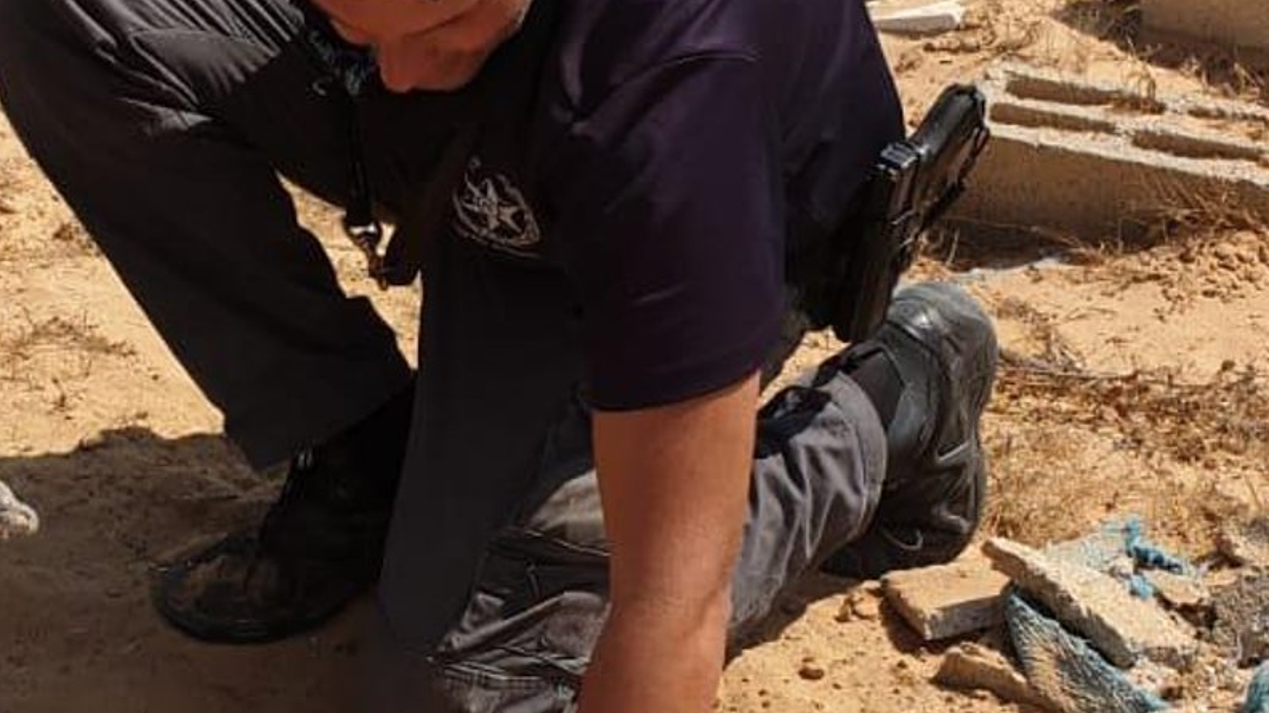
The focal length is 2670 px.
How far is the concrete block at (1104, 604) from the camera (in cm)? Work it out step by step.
Opposite edges: (998, 534), (1177, 672)
True size ≈ 33.9 cm
Size in pixels = √((1177 - 998)² + (672 - 534)²) = 226 px
Depth = focal length × true size / size in pixels = 2670 × 33.9 / 226 = 400.5 cm
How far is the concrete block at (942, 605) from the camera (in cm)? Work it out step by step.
Opposite edges: (885, 618), (1005, 589)
True size ≈ 19.4 cm
Size in pixels = √((1005 - 885)² + (618 - 589)²) = 123 px
Depth = focal length × true size / size in pixels = 2670 × 19.4 / 123 = 421.1 cm
